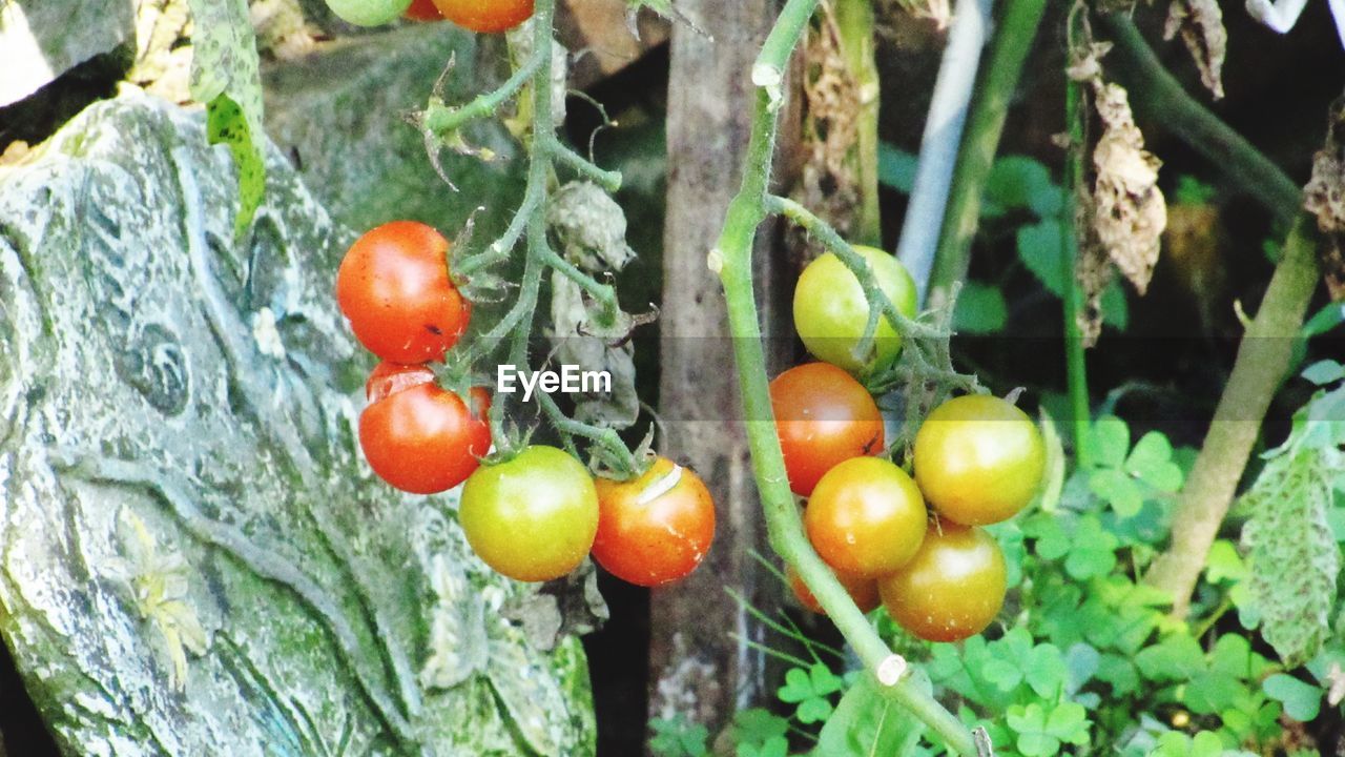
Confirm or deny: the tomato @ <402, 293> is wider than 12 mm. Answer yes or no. yes
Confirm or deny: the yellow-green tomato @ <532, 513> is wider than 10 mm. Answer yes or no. yes
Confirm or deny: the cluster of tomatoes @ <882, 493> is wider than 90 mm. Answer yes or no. no
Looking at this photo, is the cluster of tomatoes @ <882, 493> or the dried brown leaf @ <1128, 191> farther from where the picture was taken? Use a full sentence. From the camera's viewpoint, the farther of the cluster of tomatoes @ <882, 493> and the dried brown leaf @ <1128, 191> is the dried brown leaf.
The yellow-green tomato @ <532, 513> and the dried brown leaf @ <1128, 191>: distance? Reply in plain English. Straight-line distance, the yellow-green tomato @ <532, 513> to the dried brown leaf @ <1128, 191>: 217 mm.
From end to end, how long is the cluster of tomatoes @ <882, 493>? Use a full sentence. Judging from the image, the cluster of tomatoes @ <882, 493> is about 85 mm long.
